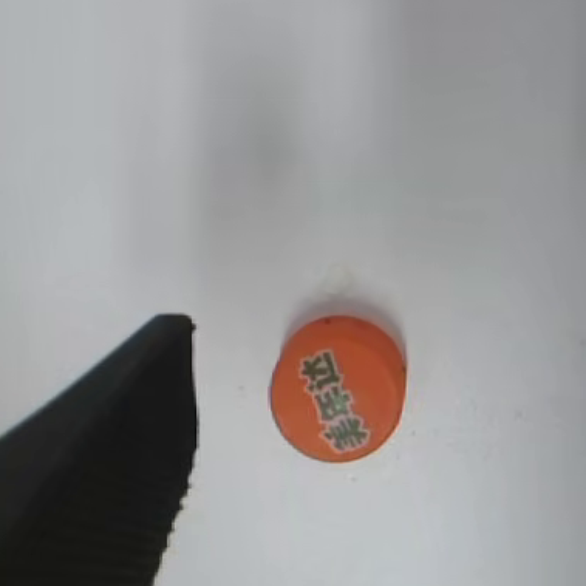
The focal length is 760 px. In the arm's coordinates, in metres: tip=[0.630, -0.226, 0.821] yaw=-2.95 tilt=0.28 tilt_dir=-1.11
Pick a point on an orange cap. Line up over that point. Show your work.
Orange cap: pixel (337, 381)
Where the gripper would land: (410, 293)
Gap right in the image ≈ -0.013 m
Gap up in the image ≈ -0.014 m
Image right, in the arm's axes = (cos(yaw), sin(yaw)) = (cos(-2.95), sin(-2.95)) = (-0.982, -0.190)
Image up, in the arm's axes = (-sin(yaw), cos(yaw)) = (0.190, -0.982)
Move = gap right × image right + gap up × image up = -0.013 × (-0.982, -0.190) + (-0.014) × (0.190, -0.982) = (0.010, 0.016) m
Goal = tip + move = (0.630, -0.226) + (0.010, 0.016) = (0.640, -0.210) m
Length of the move = √(0.010² + 0.016²) = 0.019 m
Already lined up (within 0.02 m)? 0.019 < 0.02, so yes
